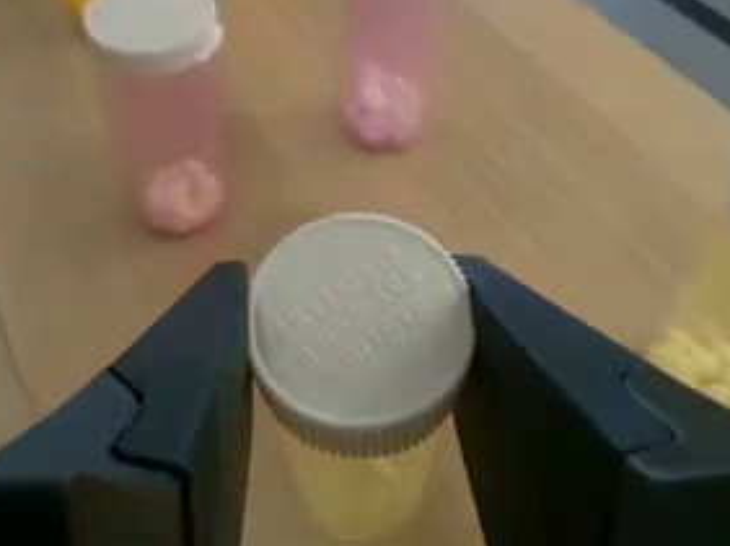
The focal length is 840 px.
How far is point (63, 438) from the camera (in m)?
0.06
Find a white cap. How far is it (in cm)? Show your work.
Position in the image: (363, 327)
Edge pixels: (361, 216), (361, 456)
Apparent size = 456 - 216 = 240 px
Real size ≈ 2.7 cm
Distance from the camera = focal length * real size / apparent size = 840 * 2.7 / 240 = 9.4 cm
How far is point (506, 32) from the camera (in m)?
0.26
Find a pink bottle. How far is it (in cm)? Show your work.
Position in the image: (148, 16)
Edge pixels: (112, 117), (224, 86)
Apparent size = sqrt((224 - 112)^2 + (117 - 86)^2) = 116 px
Real size ≈ 2.5 cm
Distance from the camera = focal length * real size / apparent size = 840 * 2.5 / 116 = 18.1 cm
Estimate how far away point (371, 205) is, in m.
0.21
